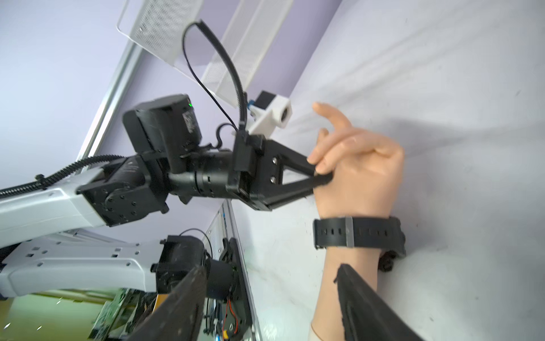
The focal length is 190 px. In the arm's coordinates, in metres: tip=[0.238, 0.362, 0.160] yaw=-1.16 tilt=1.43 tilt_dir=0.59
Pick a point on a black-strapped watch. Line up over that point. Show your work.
Black-strapped watch: at (349, 231)
Spot straight below the gripper: (408, 329)
Error right in the picture ≈ 0.010 m, ignoring height (the point only appears left of the landing spot because of the viewpoint)
Error up in the picture ≈ 0.049 m
Picture right, in the arm's axes = (cos(yaw), sin(yaw)) = (cos(-1.16), sin(-1.16)) = (0.399, -0.917)
Picture up, in the arm's axes = (-sin(yaw), cos(yaw)) = (0.917, 0.399)
Move = error right · picture right + error up · picture up = 0.010 · (0.399, -0.917) + 0.049 · (0.917, 0.399) = (0.049, 0.010) m
Goal = tip + move = (0.238, 0.362) + (0.049, 0.010) = (0.287, 0.372) m
Distance to move = √(0.049² + 0.010²) = 0.050 m
Lined up before the move (within 0.02 m)? 0.050 ≥ 0.02, so no
